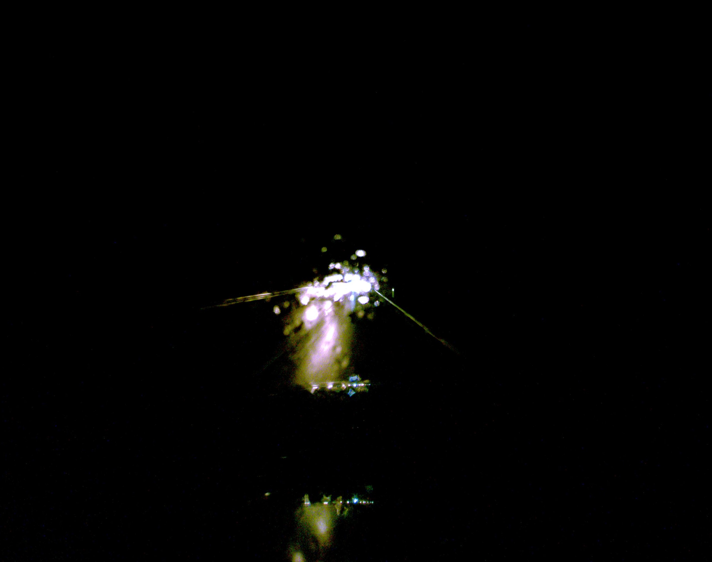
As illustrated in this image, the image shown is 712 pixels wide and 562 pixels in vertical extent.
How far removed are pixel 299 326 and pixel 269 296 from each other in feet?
32.0

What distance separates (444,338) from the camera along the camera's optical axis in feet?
21.7

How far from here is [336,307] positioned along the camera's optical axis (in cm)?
1461

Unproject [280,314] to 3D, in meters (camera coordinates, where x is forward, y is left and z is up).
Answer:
(11.89, 3.57, -1.53)

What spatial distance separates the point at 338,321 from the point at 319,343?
3.30m

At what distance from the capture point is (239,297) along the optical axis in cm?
1295

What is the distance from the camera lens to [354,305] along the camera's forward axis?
15897 millimetres

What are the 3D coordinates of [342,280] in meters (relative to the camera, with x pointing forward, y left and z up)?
(49.92, 3.48, -0.29)

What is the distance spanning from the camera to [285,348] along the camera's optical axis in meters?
5.93

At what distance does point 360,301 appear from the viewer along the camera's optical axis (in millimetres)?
18901

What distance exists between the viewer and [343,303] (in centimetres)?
1677

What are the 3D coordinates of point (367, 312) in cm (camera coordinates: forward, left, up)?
(1236, -32, -153)

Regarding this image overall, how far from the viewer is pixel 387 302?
18.2 metres

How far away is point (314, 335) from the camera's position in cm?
731

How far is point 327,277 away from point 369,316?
11.8m

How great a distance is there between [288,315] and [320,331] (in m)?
3.94

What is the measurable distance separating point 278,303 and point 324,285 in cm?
416
